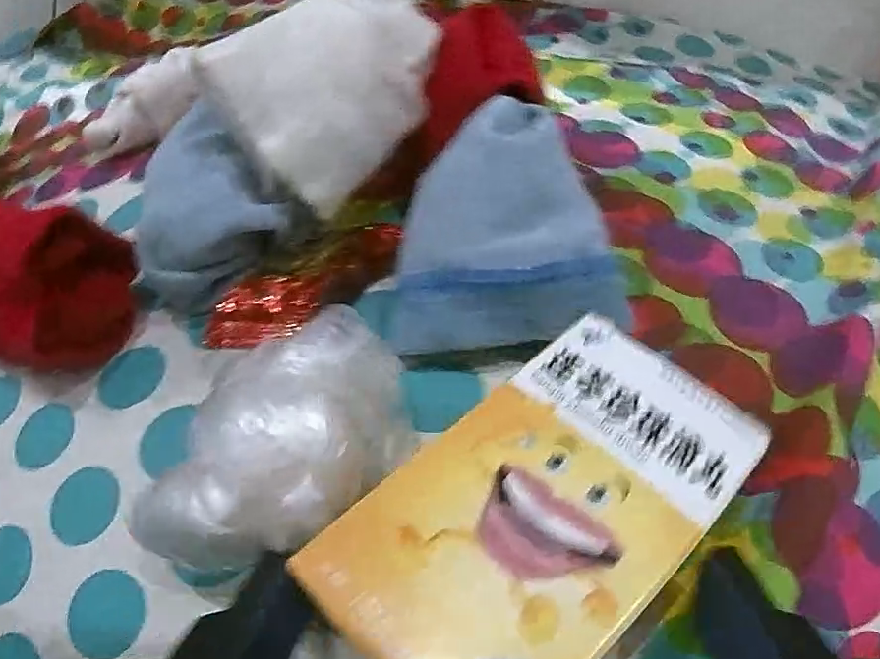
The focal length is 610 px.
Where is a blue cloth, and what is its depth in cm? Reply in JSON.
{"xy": [503, 256], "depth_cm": 14.8}
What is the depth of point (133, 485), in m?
0.14
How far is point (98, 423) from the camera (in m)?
0.15
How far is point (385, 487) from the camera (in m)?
0.11
